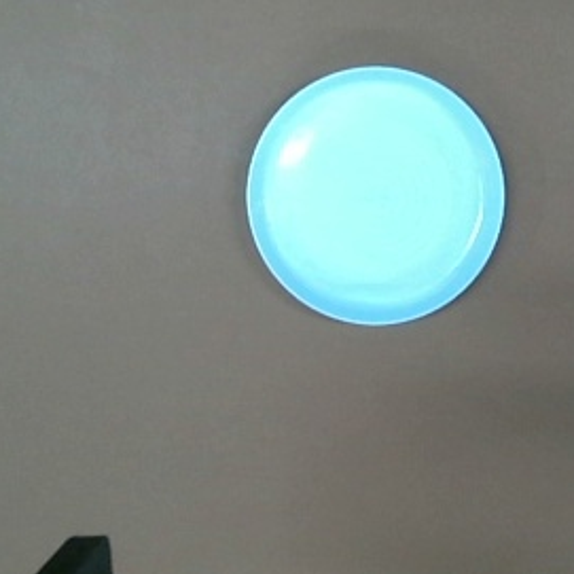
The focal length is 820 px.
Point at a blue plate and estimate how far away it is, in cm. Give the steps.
Pixel: (378, 187)
Opposite edges: (375, 68), (375, 325)
Apparent span = 325 - 68 = 257 px
True span ≈ 18.6 cm
Depth = focal length × true span / apparent span = 820 × 18.6 / 257 = 59.3 cm
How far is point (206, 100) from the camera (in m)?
0.599
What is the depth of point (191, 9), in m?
0.592
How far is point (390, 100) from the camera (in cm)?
59.6
